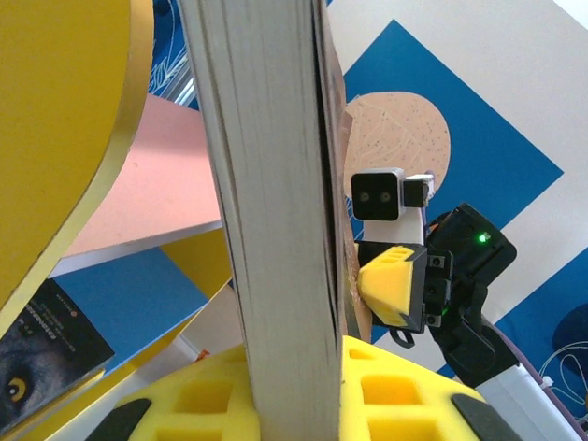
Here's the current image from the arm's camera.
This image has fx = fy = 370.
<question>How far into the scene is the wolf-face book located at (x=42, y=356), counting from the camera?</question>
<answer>13.6 in</answer>
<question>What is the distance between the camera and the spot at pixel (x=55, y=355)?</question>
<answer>14.0 in</answer>
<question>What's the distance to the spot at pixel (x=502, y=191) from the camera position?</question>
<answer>26.4 in</answer>
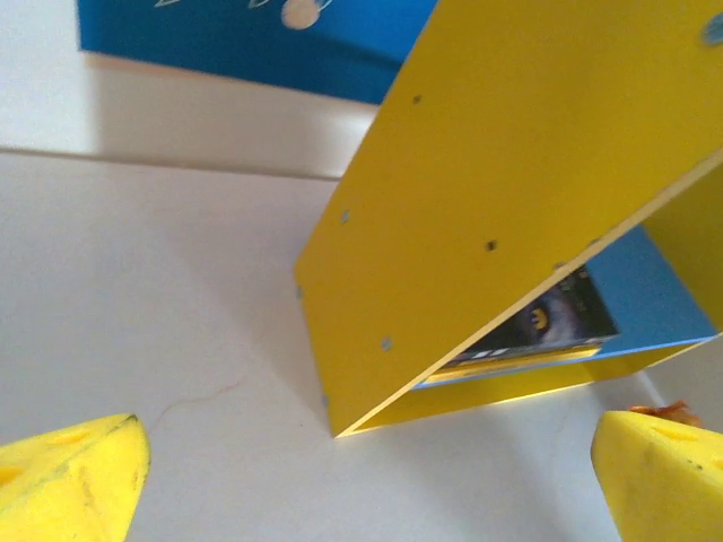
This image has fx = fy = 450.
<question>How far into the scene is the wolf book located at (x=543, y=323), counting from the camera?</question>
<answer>14.5 in</answer>
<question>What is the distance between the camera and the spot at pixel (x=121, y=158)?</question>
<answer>20.2 in</answer>
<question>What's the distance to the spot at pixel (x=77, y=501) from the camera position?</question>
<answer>2.9 in</answer>
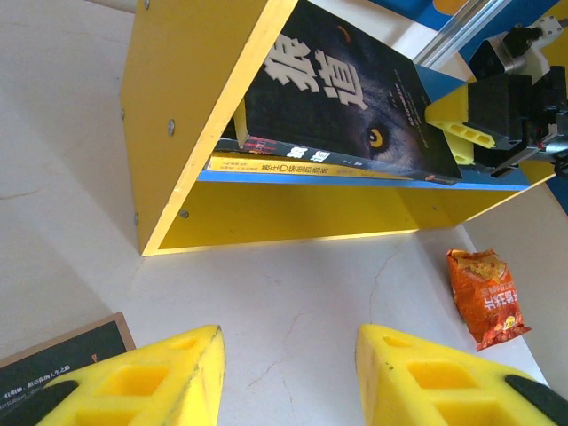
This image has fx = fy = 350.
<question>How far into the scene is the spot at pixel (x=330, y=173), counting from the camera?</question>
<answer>10.7 in</answer>
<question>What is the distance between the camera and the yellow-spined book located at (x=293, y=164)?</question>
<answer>9.7 in</answer>
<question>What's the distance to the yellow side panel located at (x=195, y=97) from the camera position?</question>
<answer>7.7 in</answer>
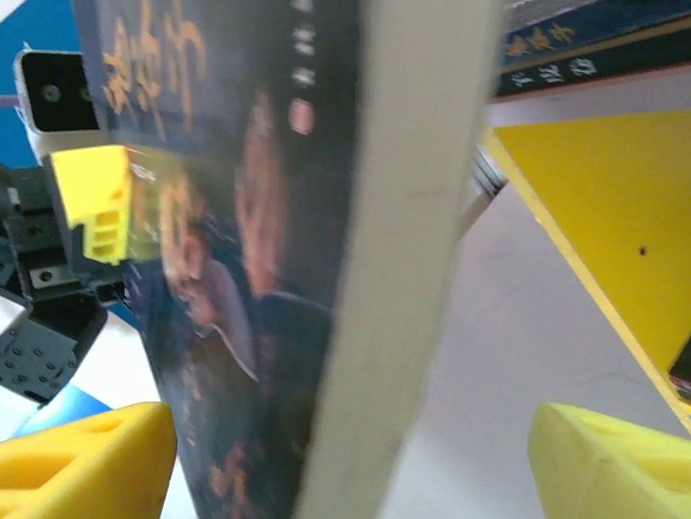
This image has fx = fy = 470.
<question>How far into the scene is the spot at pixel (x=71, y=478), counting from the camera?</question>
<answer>2.5 in</answer>
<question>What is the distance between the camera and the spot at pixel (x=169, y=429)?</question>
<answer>3.6 in</answer>
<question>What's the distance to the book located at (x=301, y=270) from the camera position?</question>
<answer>2.7 in</answer>
